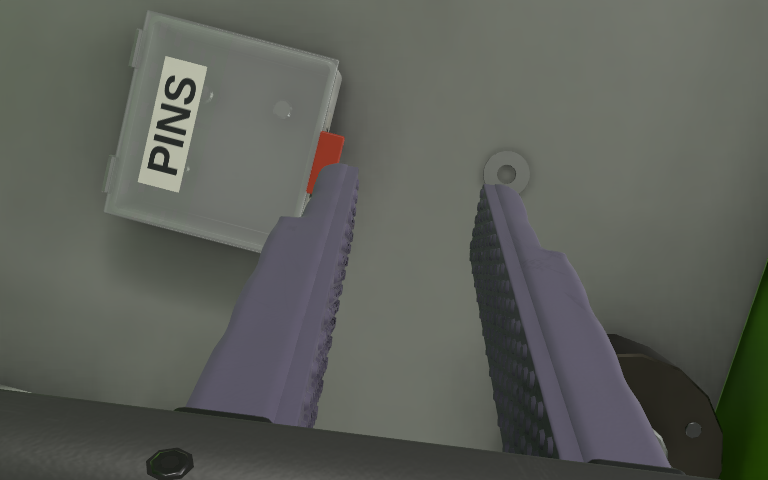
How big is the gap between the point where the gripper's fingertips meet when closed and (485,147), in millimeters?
159

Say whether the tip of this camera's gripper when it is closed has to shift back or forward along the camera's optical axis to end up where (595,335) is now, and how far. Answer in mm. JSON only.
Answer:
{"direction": "back", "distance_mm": 81}

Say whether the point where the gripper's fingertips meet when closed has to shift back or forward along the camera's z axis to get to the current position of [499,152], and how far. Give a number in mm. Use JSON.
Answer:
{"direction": "forward", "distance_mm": 146}

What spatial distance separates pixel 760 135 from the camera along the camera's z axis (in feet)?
1.156

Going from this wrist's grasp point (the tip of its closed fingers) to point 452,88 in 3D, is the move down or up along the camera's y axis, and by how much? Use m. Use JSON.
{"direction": "up", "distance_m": 0.070}

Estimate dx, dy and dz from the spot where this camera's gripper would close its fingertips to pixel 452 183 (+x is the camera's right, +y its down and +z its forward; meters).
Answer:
(0.026, -0.021, 0.150)

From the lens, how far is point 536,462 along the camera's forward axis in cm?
7.8

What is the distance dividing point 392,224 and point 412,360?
0.074 metres

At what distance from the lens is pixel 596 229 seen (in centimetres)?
35.9

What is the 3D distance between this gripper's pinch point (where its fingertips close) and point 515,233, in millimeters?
46

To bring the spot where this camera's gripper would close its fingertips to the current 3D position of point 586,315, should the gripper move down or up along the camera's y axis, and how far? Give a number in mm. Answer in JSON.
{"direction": "down", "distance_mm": 24}

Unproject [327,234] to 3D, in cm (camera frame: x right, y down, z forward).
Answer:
(-1.3, -0.1, 15.4)

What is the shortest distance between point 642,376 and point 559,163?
114mm

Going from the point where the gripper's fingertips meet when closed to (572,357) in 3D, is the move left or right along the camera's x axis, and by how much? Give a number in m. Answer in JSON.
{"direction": "right", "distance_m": 0.023}

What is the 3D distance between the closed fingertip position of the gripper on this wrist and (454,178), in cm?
15.4

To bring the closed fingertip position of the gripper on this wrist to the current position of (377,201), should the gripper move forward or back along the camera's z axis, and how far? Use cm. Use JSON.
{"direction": "forward", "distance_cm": 15.2}

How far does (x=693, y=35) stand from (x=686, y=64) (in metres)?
0.015

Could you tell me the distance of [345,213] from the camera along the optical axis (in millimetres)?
168

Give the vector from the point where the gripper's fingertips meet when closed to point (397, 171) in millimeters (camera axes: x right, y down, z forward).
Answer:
(-3, -27, 150)

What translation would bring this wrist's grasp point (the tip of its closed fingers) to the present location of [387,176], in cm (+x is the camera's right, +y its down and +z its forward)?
(-0.8, -2.5, 15.0)
